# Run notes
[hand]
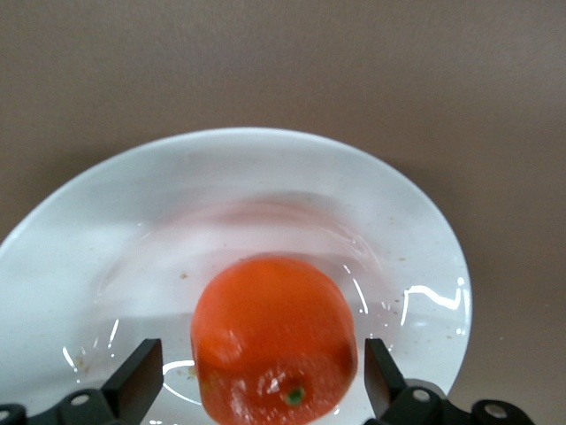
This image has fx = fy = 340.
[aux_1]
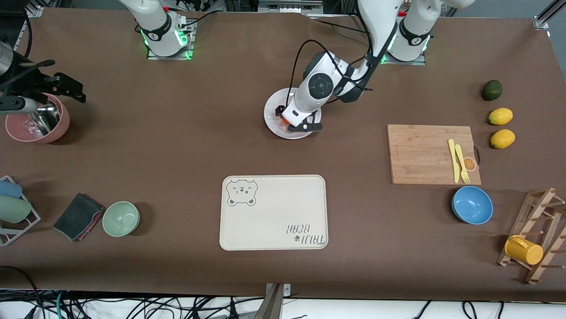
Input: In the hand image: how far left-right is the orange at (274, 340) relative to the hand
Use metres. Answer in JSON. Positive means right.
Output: {"right_m": 0.006}
